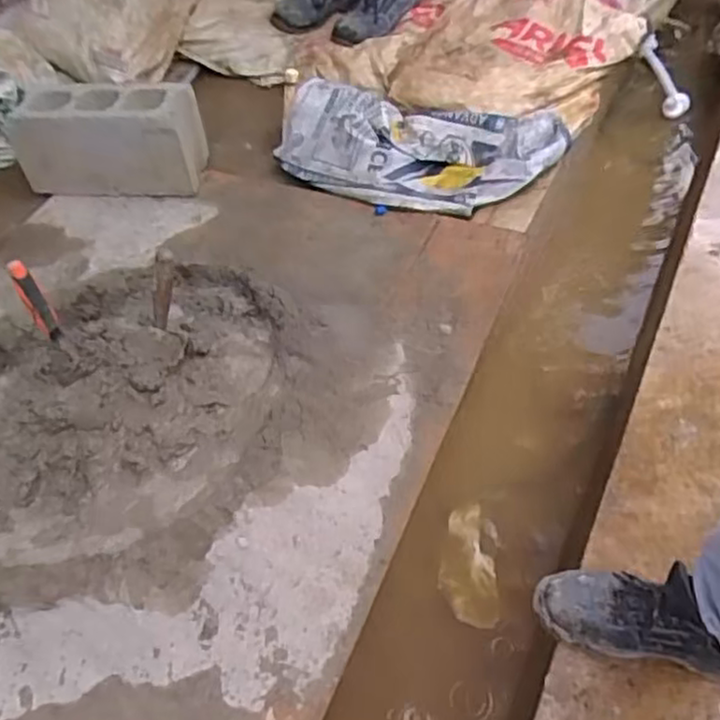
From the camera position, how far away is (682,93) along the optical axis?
6.349 ft

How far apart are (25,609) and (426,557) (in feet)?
2.21

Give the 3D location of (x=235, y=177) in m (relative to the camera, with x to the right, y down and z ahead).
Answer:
(-0.273, -0.397, 1.524)

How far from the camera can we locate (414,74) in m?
1.61

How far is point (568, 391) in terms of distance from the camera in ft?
4.53

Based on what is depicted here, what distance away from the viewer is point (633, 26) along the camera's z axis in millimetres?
1709

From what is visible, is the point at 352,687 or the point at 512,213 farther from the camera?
the point at 512,213

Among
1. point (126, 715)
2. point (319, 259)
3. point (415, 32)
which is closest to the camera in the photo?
point (126, 715)

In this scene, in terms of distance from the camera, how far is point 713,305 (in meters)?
1.31

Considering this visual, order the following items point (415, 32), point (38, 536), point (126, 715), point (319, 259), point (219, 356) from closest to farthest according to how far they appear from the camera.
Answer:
point (126, 715)
point (38, 536)
point (219, 356)
point (319, 259)
point (415, 32)

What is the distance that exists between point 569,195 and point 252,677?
1.45 m

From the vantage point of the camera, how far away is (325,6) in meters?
1.85

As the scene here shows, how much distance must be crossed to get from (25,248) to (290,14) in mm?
931

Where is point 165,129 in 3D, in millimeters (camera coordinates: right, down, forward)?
(-388, -459, 1394)

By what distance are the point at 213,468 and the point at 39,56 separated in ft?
4.11

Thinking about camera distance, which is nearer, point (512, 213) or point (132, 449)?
point (132, 449)

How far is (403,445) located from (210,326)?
1.316 ft

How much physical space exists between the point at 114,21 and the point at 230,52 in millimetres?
282

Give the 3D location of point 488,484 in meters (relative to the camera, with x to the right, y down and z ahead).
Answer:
(0.245, 0.239, 1.319)

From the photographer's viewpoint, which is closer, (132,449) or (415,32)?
(132,449)

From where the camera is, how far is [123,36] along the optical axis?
5.577 ft

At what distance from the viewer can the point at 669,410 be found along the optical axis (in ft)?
3.86

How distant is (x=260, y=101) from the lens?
5.803ft
